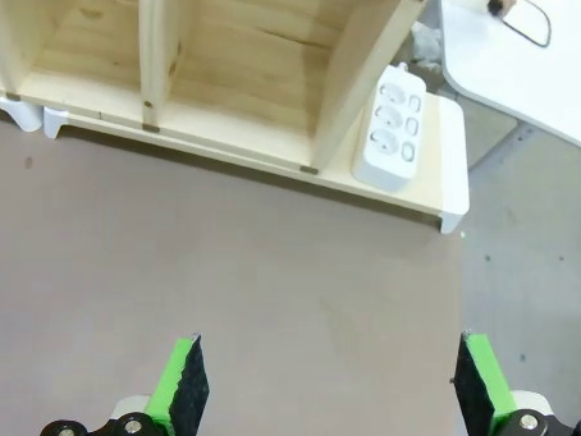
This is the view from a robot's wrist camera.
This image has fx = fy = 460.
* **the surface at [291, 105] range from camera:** 21.9 inches
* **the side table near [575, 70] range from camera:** 37.0 inches
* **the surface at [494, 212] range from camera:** 72.5 inches
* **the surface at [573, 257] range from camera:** 73.4 inches
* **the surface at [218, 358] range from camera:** 19.1 inches
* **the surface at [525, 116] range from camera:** 31.8 inches
